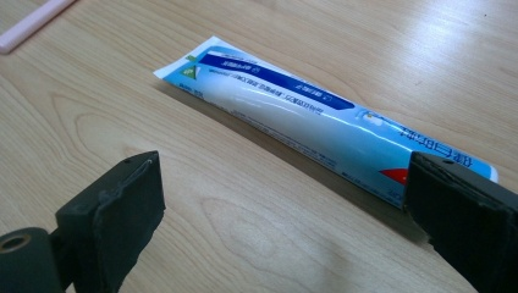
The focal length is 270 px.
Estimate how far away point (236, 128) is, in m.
0.167
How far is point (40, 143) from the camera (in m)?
0.153
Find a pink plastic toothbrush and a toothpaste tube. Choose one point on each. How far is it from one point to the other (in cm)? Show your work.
Pink plastic toothbrush: at (29, 25), depth ≈ 21.2 cm
Toothpaste tube: at (358, 143), depth ≈ 12.8 cm
Offset across the image ≈ 25.1 cm
Depth offset = 21.2 − 12.8 = 8.4 cm
Distance = √(offset across the image² + depth offset²) = √(25.1² + 8.4²) = 26.5 cm
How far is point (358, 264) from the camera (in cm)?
12.5
